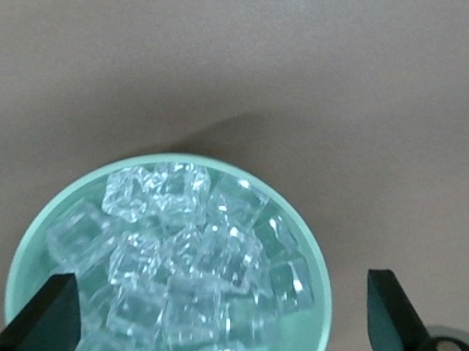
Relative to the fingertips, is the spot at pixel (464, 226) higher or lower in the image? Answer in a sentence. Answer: In the image, the spot at pixel (464, 226) appears higher than the fingertips.
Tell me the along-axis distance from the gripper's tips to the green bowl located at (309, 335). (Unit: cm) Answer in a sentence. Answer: The fingertips would come level with the green bowl located at (309, 335) after a forward move of 4.0 cm.
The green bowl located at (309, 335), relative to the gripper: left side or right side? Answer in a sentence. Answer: In the photo, the green bowl located at (309, 335) is found to the right of the gripper.
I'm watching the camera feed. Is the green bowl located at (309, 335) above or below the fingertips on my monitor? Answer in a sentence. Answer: In the photo, the green bowl located at (309, 335) is below the fingertips.
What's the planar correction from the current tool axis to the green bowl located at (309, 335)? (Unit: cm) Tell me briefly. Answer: Shift 3.4 cm to the right and 4.5 cm down.
